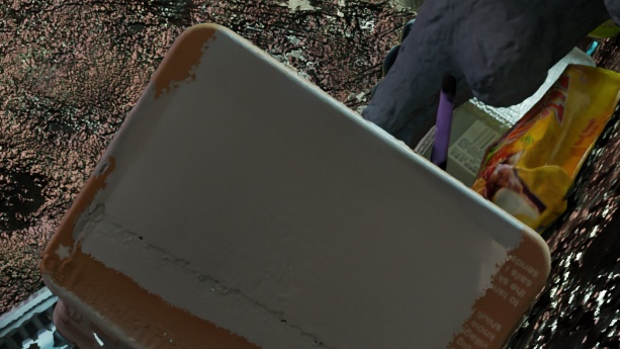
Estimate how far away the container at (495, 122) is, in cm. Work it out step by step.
Endpoints: (449, 173), (578, 47)
Actual span ≈ 13.0 cm
Span in the image = √((578 - 449)² + (173 - 47)²) = 180 px
Focal length ≈ 930 px
Depth = focal length · actual span / span in the image = 930 · 13.0 / 180 = 67.2 cm
